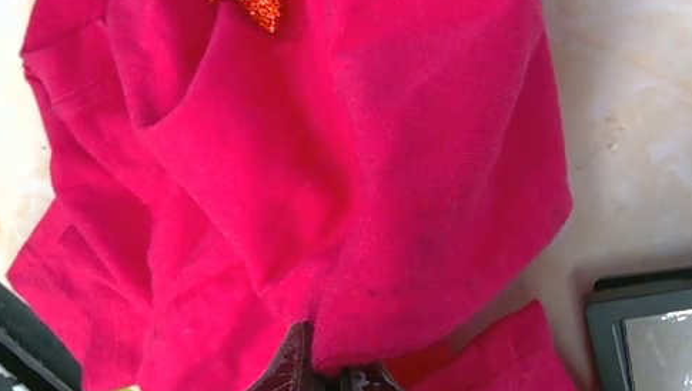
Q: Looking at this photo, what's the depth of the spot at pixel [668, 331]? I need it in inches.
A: 7.5
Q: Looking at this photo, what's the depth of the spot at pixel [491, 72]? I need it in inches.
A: 5.3
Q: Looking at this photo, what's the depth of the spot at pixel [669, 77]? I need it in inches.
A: 7.5
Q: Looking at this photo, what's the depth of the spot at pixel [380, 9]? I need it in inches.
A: 5.8
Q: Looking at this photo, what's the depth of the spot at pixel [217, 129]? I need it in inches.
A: 7.6
